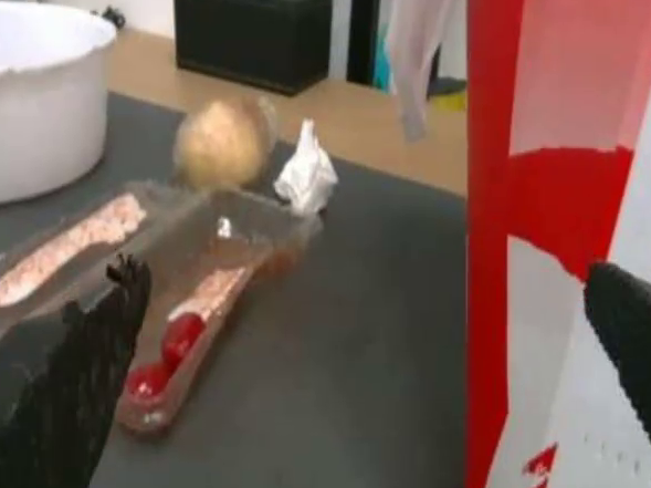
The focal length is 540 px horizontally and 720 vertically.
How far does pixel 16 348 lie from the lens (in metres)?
0.090

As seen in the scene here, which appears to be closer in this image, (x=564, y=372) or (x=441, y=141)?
(x=564, y=372)

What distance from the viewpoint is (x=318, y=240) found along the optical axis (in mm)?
465

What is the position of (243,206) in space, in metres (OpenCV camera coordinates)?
(-0.067, -0.022, 0.442)

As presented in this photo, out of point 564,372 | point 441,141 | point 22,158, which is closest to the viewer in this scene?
point 564,372

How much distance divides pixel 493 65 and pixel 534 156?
0.038 metres

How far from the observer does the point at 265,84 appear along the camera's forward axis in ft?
2.511

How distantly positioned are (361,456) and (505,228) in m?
0.144

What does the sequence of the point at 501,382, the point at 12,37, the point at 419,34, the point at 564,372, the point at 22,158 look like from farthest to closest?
the point at 12,37
the point at 22,158
the point at 419,34
the point at 501,382
the point at 564,372

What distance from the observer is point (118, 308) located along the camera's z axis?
0.112 meters

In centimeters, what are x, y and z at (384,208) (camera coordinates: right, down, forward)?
(5.7, -2.5, 52.0)

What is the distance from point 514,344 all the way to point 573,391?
0.087 feet

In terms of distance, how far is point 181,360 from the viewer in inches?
11.87

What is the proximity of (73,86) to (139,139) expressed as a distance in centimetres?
13.8

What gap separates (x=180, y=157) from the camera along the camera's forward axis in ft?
1.640

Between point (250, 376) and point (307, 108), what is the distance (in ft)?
1.437

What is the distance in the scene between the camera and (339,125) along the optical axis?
686mm

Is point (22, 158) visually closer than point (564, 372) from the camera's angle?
No

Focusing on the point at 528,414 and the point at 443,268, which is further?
the point at 443,268

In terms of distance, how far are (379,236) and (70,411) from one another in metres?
0.400

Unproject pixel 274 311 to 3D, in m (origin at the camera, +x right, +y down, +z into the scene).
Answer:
(-0.037, 0.037, 0.387)

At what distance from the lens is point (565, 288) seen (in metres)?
0.170

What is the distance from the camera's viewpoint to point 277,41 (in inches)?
28.97
